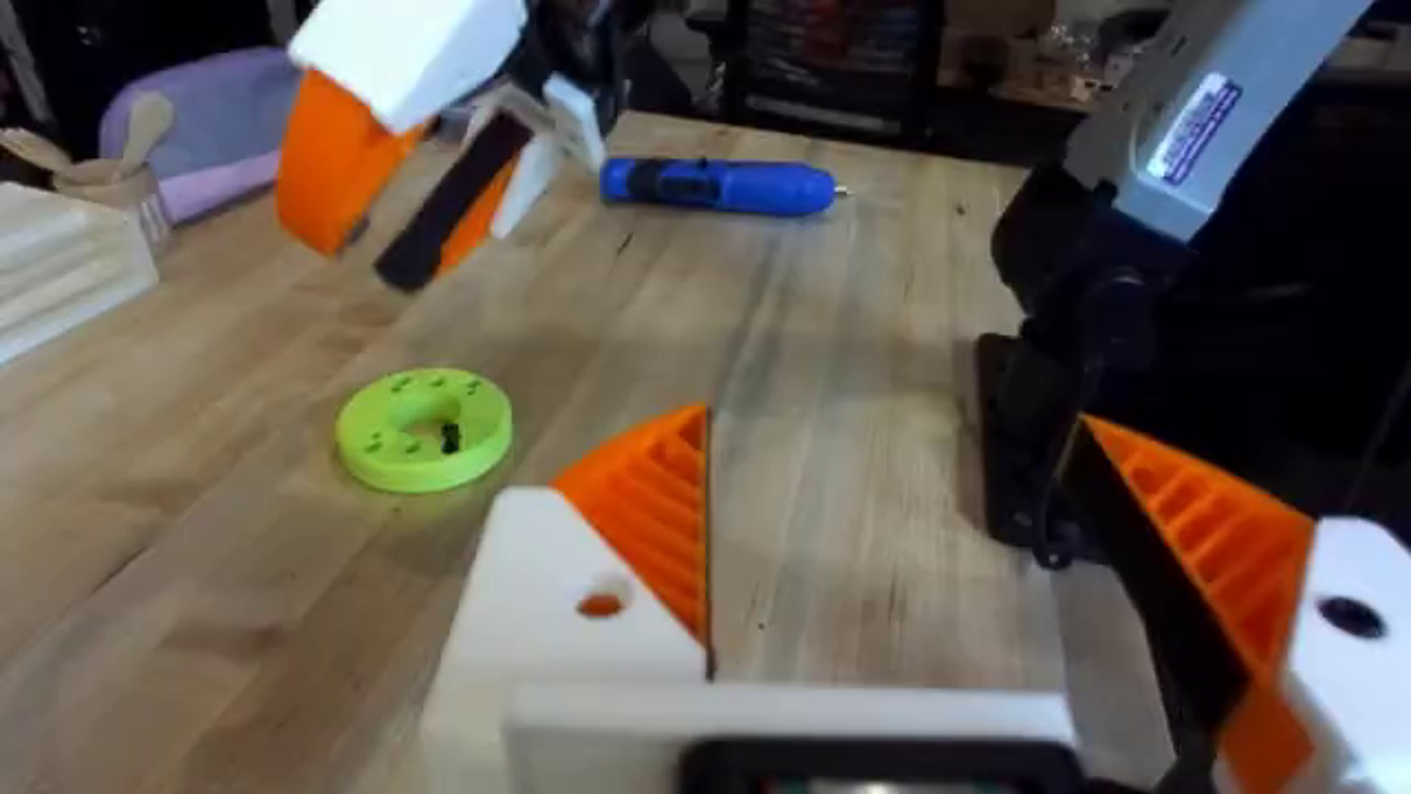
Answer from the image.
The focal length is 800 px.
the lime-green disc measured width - 87mm
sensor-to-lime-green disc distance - 432mm
